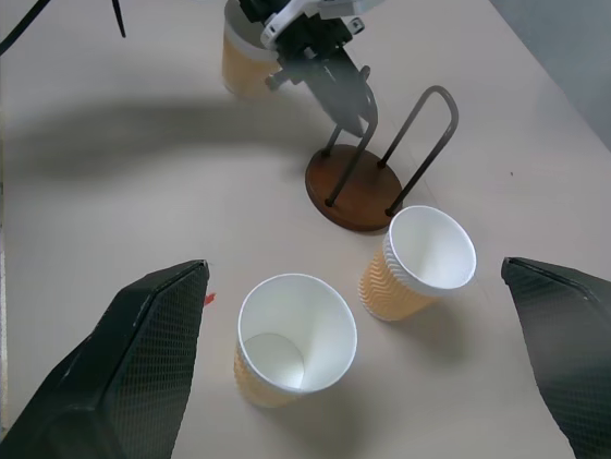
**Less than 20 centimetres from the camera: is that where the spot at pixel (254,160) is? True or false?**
false

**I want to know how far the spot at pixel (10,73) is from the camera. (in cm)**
approximately 39.0 centimetres

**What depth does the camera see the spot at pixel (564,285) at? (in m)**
approximately 0.078 metres

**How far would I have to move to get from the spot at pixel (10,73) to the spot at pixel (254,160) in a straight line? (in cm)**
approximately 23.0 centimetres

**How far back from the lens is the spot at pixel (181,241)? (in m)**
approximately 0.354 metres

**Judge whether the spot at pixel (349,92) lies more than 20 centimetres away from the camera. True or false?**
true

